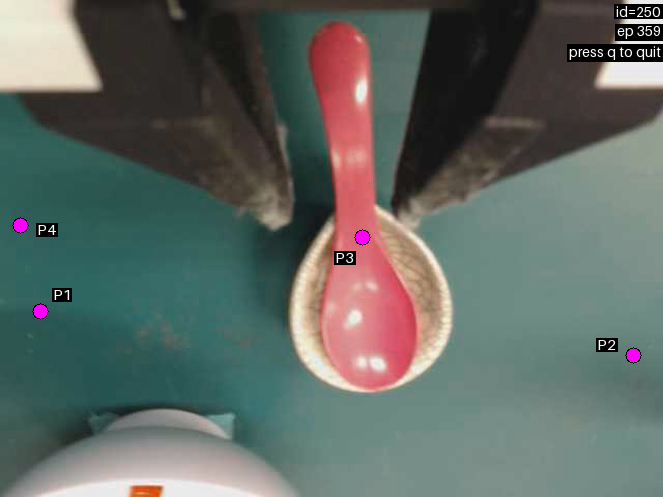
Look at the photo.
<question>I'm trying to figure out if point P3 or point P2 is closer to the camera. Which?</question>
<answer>The closer one is point P3.</answer>
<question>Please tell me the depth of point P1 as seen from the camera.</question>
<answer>The camera is 279 millimeters from point P1.</answer>
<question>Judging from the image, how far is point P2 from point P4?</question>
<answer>approx 286 millimeters</answer>
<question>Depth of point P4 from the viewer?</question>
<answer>The camera is 255 millimeters from point P4.</answer>
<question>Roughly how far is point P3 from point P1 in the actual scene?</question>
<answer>It comes to 142 millimeters.</answer>
